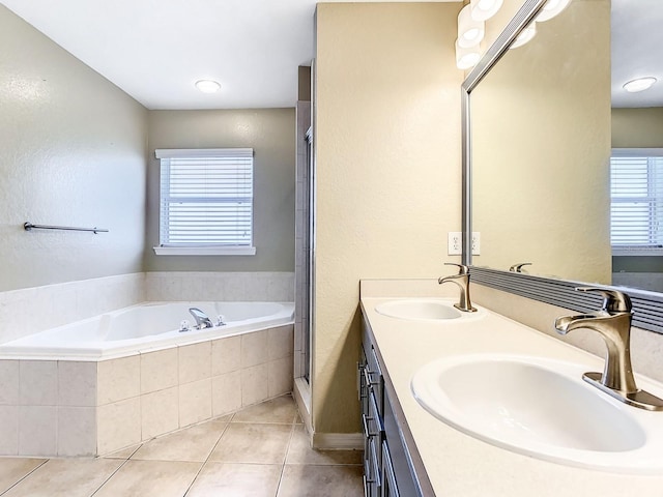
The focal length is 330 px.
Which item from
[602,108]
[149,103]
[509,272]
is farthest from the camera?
[149,103]

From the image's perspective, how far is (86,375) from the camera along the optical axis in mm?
1725

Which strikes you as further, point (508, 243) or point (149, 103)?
point (149, 103)

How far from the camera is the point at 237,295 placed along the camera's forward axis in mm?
3135

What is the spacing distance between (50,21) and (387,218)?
2.31m

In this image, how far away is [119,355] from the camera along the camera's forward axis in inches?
70.6

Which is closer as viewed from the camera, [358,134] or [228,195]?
[358,134]

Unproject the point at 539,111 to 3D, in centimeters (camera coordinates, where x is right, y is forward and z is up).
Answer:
(73, 115, 48)

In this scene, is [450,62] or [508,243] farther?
[450,62]

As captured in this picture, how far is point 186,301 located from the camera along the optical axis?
3.10 m

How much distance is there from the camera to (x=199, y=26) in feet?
6.47

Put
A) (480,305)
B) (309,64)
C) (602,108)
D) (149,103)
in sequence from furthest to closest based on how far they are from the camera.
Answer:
(149,103) → (309,64) → (480,305) → (602,108)

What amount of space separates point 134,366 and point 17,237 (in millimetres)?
1037

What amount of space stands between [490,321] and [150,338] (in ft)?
6.15

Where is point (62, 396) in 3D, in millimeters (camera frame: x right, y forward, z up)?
(-1419, 1725, -779)

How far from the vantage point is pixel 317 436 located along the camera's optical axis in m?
1.79

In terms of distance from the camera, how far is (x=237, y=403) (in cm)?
222

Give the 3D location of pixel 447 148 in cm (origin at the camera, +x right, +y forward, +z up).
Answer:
(61, 173, 53)

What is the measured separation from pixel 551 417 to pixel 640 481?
38cm

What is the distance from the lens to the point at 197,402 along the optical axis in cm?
206

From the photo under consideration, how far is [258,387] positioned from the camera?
232cm

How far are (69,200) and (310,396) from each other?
2.10m

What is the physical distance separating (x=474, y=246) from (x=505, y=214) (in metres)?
0.29
